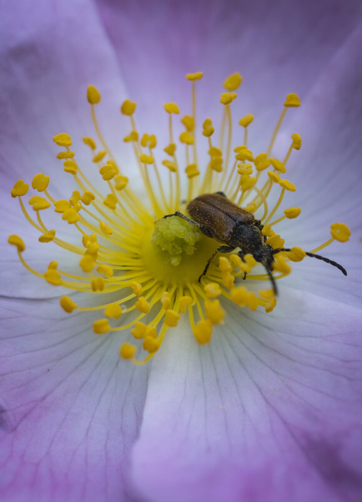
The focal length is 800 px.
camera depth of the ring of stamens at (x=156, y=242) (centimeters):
4.5
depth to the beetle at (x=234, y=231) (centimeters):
4.4
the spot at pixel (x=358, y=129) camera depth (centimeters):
4.8
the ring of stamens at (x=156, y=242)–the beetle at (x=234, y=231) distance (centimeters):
0.5
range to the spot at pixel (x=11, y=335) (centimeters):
4.3
